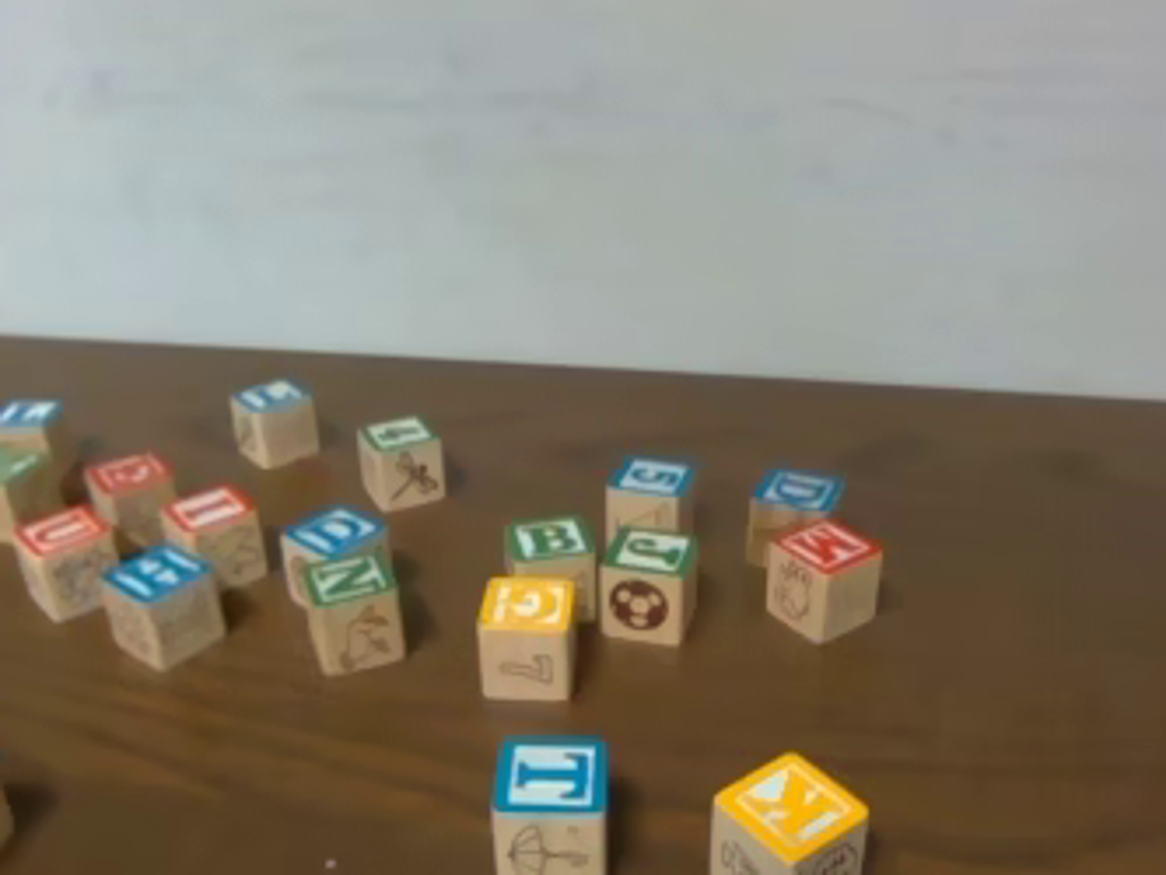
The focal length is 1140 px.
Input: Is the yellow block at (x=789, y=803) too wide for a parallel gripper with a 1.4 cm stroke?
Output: Yep.
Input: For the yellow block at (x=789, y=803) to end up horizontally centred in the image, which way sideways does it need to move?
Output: Left.
